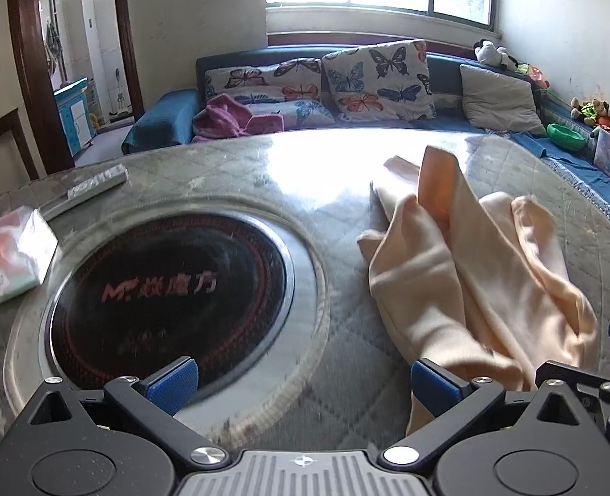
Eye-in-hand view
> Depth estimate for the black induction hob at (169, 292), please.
26.6 cm.
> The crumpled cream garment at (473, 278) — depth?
22.3 cm.
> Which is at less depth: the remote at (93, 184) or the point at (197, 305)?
The point at (197, 305).
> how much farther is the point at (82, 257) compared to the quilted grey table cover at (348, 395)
11.8 cm.
